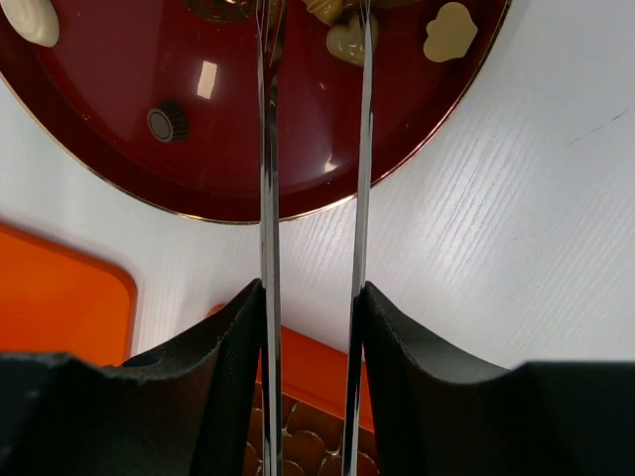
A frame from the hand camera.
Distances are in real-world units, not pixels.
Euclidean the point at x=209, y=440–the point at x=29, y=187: 0.312 m.
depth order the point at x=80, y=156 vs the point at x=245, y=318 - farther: The point at x=80, y=156.
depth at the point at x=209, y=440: 0.068 m.
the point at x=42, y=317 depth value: 0.351 m.
